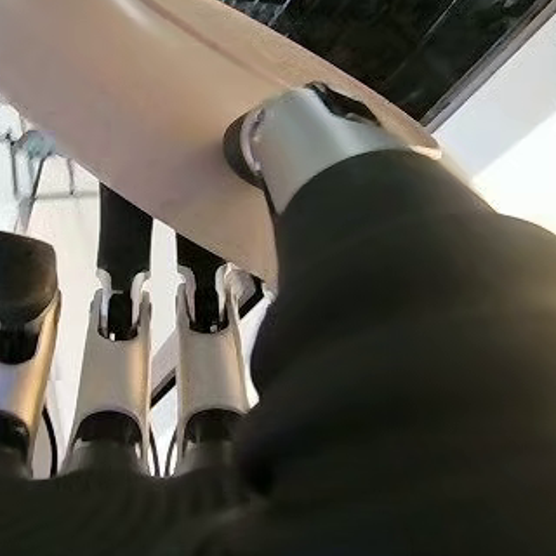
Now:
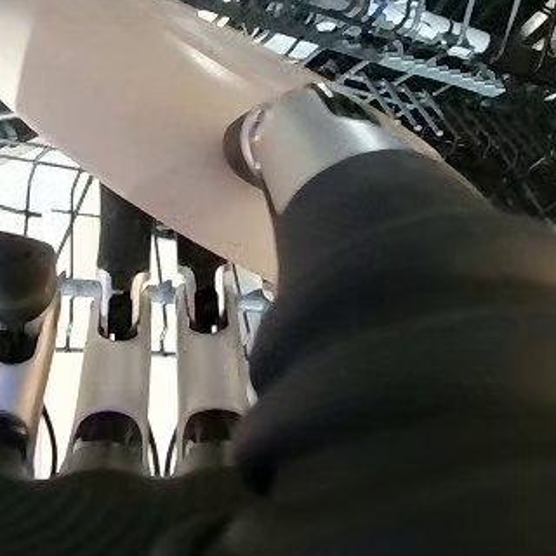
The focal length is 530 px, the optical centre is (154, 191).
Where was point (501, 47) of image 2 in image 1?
out of view
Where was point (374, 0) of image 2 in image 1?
out of view
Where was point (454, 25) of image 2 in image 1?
out of view
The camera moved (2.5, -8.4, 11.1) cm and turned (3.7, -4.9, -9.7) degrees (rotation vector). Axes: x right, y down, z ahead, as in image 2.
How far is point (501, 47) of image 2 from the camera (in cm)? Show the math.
Match in image 1: out of view, so can't triangulate
Depth ≈ 35.1 cm
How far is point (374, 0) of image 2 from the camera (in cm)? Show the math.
Match in image 1: out of view, so can't triangulate
Depth ≈ 32.3 cm
